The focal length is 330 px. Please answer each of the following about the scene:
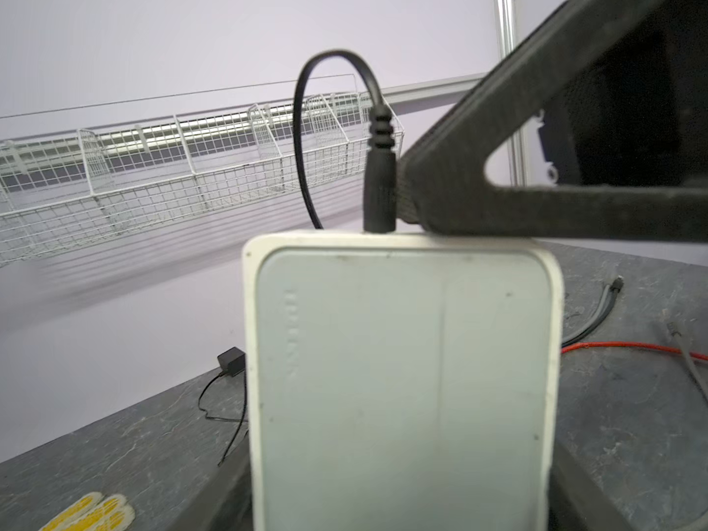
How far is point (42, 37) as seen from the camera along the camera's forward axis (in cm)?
49.6

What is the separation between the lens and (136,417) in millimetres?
569

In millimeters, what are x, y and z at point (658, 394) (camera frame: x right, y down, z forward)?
(324, 129, 321)

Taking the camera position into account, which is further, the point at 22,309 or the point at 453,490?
the point at 22,309

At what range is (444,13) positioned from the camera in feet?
2.383

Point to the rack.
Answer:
(117, 187)

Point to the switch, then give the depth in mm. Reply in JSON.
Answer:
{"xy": [399, 387], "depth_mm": 70}

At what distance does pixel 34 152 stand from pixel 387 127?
62.9 centimetres

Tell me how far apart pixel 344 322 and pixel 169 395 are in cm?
63.7

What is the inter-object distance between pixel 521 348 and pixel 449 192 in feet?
0.112

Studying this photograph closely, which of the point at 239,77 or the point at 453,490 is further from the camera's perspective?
the point at 239,77

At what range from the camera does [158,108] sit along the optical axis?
55.5 cm

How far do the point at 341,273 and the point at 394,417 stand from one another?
0.101 feet

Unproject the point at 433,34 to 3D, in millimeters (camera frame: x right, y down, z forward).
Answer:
(181, -487, 723)

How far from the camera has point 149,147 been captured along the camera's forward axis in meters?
0.559

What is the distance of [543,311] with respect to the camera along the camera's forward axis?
65mm

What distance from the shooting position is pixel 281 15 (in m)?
0.598

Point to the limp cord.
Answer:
(298, 135)

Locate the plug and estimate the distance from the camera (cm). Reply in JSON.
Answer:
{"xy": [379, 182], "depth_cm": 7.7}

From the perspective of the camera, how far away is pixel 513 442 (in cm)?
6.9

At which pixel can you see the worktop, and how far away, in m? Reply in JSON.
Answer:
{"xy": [680, 428], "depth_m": 0.284}

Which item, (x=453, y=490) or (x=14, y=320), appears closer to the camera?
(x=453, y=490)
